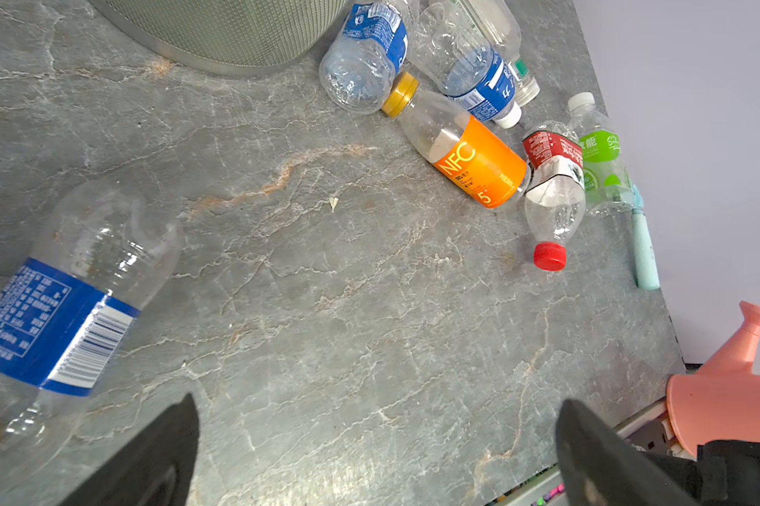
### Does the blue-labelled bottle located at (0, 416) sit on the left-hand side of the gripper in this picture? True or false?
True

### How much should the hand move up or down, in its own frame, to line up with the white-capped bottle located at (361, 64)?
Up: 4.3 centimeters

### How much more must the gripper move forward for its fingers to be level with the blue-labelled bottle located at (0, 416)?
About 4.9 centimeters

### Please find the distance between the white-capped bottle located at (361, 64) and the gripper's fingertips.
About 27.0 centimeters

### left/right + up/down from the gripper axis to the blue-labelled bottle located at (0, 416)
Left: 15.2 centimeters, then down: 5.9 centimeters

